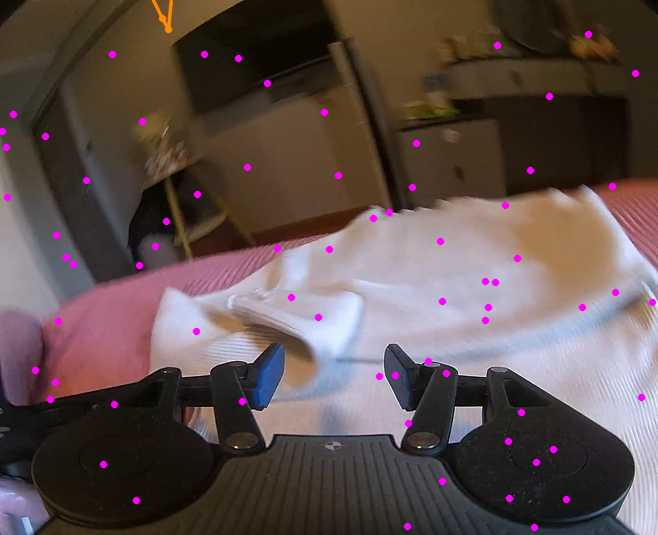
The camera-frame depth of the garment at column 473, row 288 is 25.0 cm.
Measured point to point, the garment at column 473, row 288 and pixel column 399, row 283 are 7.2 cm apart.
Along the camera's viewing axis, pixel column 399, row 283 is 29.0 cm out.
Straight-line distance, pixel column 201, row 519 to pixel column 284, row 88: 181.9 cm.
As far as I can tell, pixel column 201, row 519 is 3.6 cm from the camera.
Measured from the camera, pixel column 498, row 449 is 4.9 cm away.
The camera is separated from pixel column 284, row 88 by 145.9 cm.
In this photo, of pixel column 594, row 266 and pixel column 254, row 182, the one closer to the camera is pixel column 594, row 266.
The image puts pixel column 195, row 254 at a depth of 179.7 cm.
